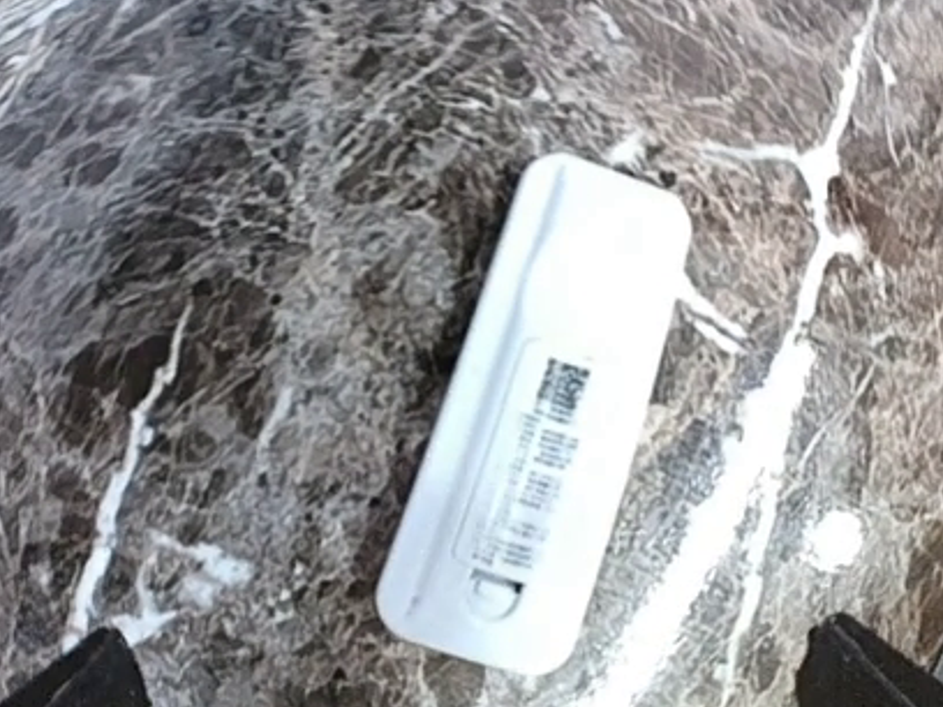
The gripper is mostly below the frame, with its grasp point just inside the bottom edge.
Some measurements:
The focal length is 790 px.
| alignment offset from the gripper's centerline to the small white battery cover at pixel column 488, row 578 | 0.2 in right and 1.9 in down. |
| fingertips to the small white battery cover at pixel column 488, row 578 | 3.2 in. |
